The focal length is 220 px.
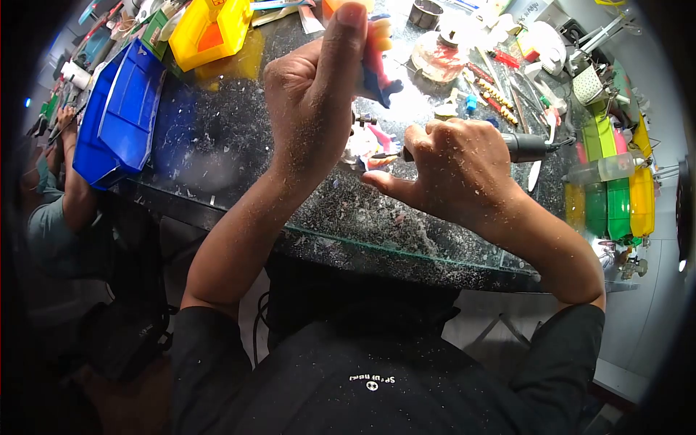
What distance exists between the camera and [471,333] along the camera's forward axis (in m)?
1.02

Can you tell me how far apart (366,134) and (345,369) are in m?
0.26

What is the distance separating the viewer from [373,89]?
0.369 feet

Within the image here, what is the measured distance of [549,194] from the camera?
271 mm

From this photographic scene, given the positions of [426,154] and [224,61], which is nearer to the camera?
[426,154]

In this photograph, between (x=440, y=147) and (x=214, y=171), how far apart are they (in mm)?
257

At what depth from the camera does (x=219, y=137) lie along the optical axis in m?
0.24

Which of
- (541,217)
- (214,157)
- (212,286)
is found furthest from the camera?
(214,157)

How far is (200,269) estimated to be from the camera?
0.19 m

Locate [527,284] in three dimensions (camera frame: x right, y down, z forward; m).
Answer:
(0.276, 0.115, 0.262)

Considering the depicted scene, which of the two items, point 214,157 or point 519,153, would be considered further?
point 214,157

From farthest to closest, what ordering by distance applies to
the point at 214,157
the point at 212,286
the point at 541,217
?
1. the point at 214,157
2. the point at 212,286
3. the point at 541,217

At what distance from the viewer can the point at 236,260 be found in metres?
0.18

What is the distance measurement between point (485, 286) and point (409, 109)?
26.6 centimetres

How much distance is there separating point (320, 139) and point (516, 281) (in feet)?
1.10

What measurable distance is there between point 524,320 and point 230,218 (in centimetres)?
188.1

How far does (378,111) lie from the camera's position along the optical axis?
0.854 feet

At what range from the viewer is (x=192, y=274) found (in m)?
0.19

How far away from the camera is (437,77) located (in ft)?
0.82

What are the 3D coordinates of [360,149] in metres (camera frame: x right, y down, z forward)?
(0.007, -0.062, 0.214)

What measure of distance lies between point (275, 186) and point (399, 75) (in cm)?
27.5

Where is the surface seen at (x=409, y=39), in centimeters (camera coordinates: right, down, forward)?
(8.8, -27.5, 26.6)

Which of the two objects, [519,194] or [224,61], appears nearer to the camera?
[519,194]
